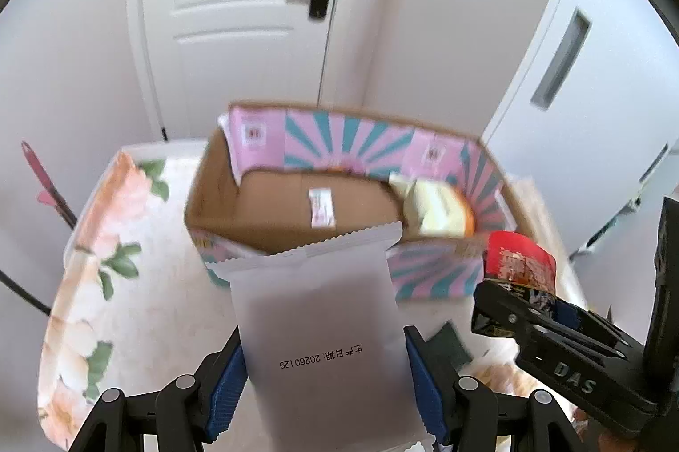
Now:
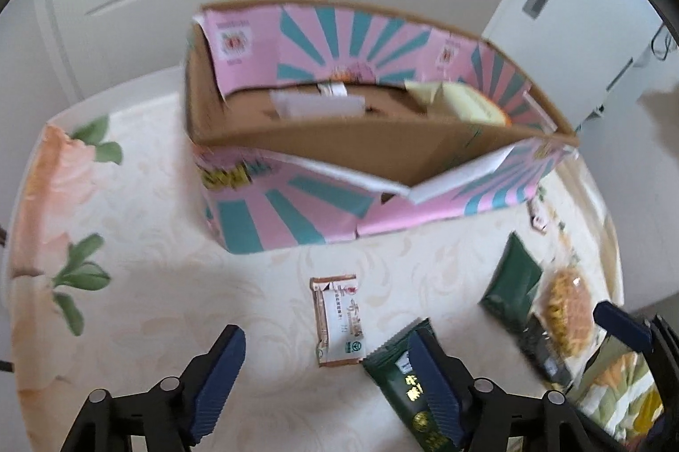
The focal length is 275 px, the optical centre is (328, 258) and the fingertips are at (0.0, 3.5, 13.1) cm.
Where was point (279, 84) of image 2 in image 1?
[285, 169]
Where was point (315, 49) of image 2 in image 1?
[313, 145]
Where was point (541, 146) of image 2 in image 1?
[458, 249]
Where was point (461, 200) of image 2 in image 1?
[392, 285]
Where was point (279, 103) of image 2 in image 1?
[277, 190]
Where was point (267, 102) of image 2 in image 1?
[273, 183]
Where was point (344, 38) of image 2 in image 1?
[337, 138]
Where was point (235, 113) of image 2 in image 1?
[243, 191]
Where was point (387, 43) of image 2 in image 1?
[374, 143]
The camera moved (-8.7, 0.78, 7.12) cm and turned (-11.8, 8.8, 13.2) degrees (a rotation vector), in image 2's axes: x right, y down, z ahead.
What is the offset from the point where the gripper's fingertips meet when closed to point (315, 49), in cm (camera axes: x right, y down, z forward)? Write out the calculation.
In image 1: (313, 145)
Lens distortion: large, but it has little effect on this depth
With the camera's turn undone = (313, 145) rotated by (11.8, -8.8, -13.2) degrees = (229, 80)
Parallax in x = 229 - 315 = -86 px
Pixels from centre = 229 - 328 = -99 px
Depth = (focal length × move right - pixels from centre × move ahead) / parallax = (275 × (-8.7) - (-99) × 7.12) / (-86) = (-2392.5 - (-704.88)) / (-86) = -1687.62 / (-86) = 19.6 cm
Right of the camera ≈ -1.2 cm
Down from the camera ≈ -19.0 cm
From the fingertips = (right, down, depth) - fingertips = (-1.2, -19.0, 19.6) - (0.0, 3.5, 13.1) = (-1.2, -22.5, 6.5) cm
Between the fingers? no
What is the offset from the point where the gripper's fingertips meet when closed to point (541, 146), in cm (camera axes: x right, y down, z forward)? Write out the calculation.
In image 1: (458, 249)
Lens distortion: too large to triangulate
Estimated depth ≈ 13.8 cm
Right of the camera ≈ 15.1 cm
Down from the camera ≈ -7.9 cm
From the fingertips = (right, down, depth) - fingertips = (15.1, -7.9, 13.8) - (0.0, 3.5, 13.1) = (15.1, -11.4, 0.7) cm
Between the fingers? no
